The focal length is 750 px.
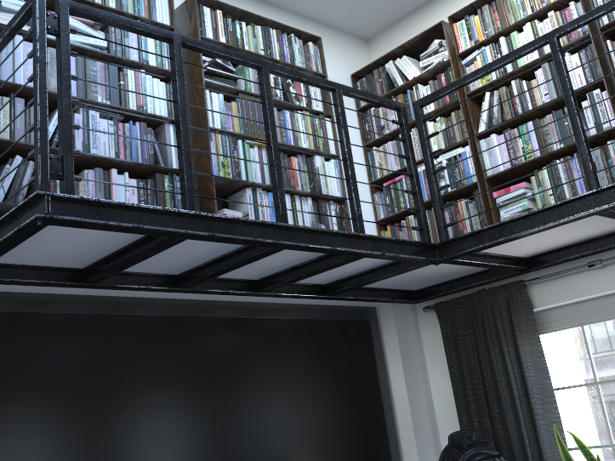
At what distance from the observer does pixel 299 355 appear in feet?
15.1

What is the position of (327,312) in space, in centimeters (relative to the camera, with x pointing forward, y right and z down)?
(487, 13, 52)

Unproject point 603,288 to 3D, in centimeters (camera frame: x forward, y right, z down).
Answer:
(438, 167, 33)

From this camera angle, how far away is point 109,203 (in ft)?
8.97

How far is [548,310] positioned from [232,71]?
2414mm

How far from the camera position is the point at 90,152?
3540 millimetres

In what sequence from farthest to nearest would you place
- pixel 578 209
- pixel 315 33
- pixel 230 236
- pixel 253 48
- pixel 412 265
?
pixel 315 33 > pixel 253 48 > pixel 412 265 > pixel 578 209 > pixel 230 236

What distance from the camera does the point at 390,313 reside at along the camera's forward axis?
16.9 feet

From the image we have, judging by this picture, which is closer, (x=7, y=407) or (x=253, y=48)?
(x=7, y=407)

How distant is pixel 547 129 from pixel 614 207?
3.61 feet

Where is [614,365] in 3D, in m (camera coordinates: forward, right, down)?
(4.44, 1.75, 0.76)

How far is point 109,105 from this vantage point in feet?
12.0

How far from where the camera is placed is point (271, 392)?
4378 millimetres

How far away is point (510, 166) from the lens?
4567mm

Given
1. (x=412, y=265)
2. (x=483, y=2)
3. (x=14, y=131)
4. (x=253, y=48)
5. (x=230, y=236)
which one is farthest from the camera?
(x=483, y=2)

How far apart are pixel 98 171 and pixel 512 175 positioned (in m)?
2.51

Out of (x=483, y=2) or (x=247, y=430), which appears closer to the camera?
(x=247, y=430)

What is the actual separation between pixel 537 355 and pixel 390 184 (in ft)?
4.83

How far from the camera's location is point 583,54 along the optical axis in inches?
169

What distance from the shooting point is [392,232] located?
520 centimetres

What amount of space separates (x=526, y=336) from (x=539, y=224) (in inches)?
44.6

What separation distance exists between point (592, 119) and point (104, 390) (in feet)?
9.72

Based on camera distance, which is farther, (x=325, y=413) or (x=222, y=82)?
(x=325, y=413)
